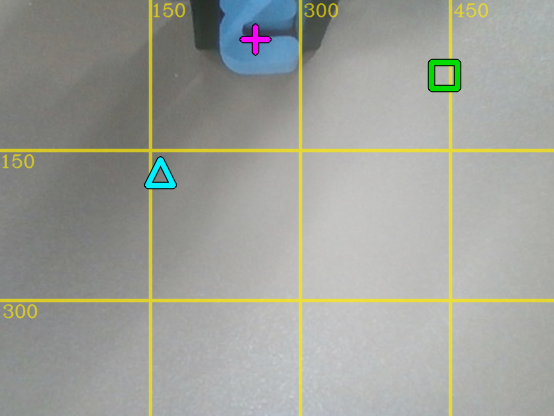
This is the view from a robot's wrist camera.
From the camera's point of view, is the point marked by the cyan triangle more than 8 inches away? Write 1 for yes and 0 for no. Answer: 0
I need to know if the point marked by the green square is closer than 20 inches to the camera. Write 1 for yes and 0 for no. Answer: 1
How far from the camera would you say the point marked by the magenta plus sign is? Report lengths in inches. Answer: approx. 5.9 inches
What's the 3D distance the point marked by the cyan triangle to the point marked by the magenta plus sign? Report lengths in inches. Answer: approx. 1.9 inches
